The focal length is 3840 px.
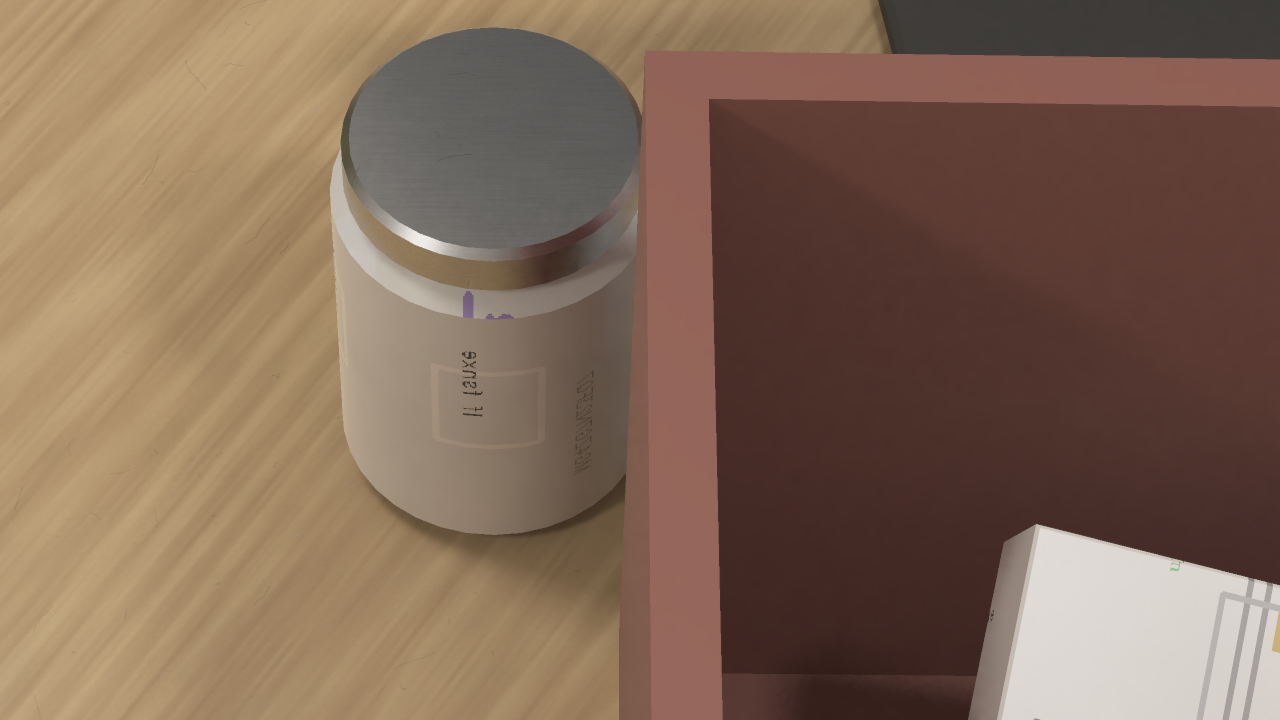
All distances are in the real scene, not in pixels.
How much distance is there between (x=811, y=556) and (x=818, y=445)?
4.5cm

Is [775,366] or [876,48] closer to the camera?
[775,366]

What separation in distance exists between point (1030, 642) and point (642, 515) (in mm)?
106

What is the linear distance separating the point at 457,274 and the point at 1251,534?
19.6 centimetres

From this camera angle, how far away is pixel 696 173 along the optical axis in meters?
0.762

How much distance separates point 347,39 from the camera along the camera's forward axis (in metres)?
1.074

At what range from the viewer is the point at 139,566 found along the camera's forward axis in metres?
0.966

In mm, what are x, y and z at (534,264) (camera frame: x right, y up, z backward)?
(-24, 22, -887)

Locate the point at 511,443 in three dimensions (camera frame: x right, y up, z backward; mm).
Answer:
(-31, -20, -936)

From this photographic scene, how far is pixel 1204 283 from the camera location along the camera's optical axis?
32.43 inches

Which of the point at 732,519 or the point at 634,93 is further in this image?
the point at 634,93

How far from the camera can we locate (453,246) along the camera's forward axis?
884 millimetres

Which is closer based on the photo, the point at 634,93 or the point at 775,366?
the point at 775,366

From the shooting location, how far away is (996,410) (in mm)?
860

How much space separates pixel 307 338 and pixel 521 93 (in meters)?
0.129

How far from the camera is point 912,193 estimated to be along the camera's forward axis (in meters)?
0.799

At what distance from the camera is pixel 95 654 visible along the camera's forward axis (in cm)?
95.0

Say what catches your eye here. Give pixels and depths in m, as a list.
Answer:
- jar [488, 278]: 0.889 m
